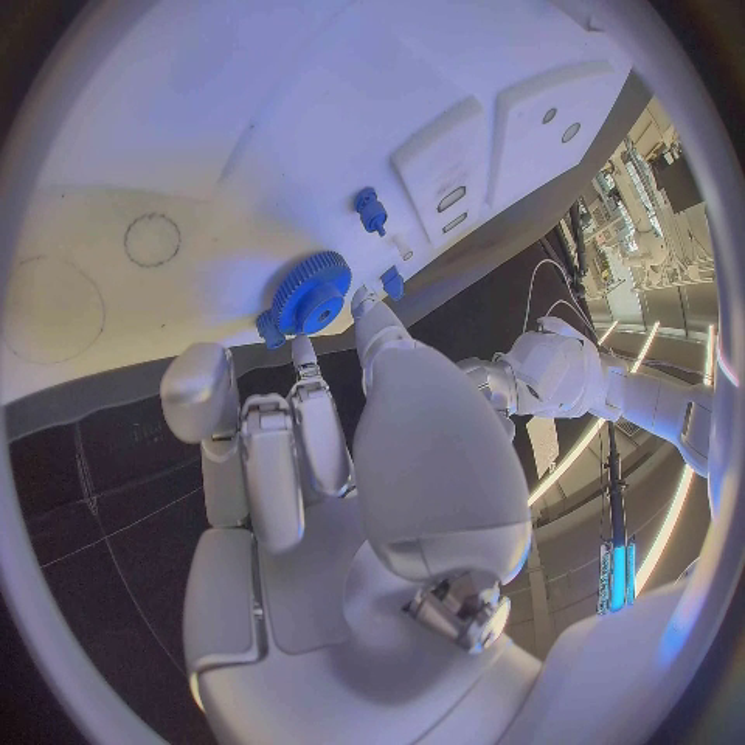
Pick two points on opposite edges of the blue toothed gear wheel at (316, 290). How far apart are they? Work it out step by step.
Physical span ≈ 6.0 cm
Endpoints: (278, 329), (345, 262)
Apparent span = √((345 − 278)² + (329 − 262)²) = 95 px
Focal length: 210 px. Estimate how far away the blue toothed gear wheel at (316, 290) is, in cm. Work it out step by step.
Depth = focal length × physical span ÷ apparent span = 210 × 6.0 ÷ 95 = 13.3 cm
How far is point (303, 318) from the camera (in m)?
0.136
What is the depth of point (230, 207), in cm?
6.4
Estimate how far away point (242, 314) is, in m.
0.135
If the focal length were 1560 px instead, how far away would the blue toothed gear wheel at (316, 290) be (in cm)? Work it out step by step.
Depth = focal length × physical span ÷ apparent span = 1560 × 6.0 ÷ 95 = 98.5 cm
